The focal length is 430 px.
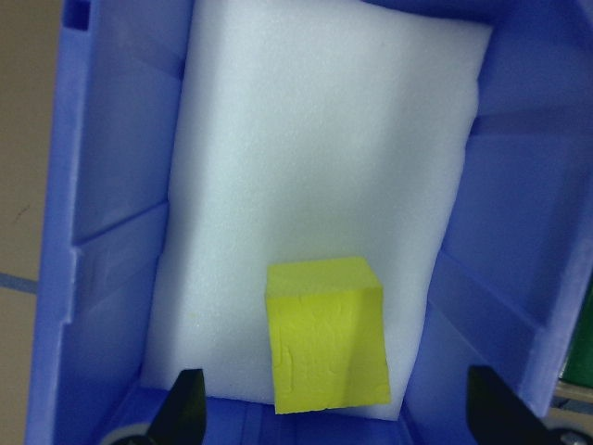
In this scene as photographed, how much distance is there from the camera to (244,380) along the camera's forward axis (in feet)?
0.877

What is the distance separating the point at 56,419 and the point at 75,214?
8.4 centimetres

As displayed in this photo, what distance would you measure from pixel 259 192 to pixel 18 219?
16.2cm

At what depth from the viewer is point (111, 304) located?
7.76 inches

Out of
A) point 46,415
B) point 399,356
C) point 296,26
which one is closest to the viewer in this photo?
point 46,415

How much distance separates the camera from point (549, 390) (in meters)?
0.161

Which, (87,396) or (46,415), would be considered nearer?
(46,415)

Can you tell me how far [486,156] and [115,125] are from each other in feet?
0.576

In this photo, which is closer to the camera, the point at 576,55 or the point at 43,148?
the point at 576,55

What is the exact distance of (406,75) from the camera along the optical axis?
233 millimetres

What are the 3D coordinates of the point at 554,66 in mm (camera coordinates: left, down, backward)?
(-106, -65, -178)

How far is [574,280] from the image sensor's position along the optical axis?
156mm

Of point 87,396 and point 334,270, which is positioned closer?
point 87,396

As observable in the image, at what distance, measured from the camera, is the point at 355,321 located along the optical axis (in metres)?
0.201

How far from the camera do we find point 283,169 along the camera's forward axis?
24.2 cm

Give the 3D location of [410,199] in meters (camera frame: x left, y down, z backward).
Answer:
(-0.063, -0.013, -0.246)

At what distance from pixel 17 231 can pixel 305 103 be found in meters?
0.204

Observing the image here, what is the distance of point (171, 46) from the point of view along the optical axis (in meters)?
0.208

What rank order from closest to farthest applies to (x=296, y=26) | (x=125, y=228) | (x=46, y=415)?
(x=46, y=415)
(x=125, y=228)
(x=296, y=26)

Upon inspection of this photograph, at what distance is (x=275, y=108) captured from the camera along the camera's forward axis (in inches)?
9.26

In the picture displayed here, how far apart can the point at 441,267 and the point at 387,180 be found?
0.058 m

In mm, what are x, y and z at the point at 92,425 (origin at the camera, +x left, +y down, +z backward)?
(101, 99, -207)

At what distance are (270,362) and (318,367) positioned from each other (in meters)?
0.070
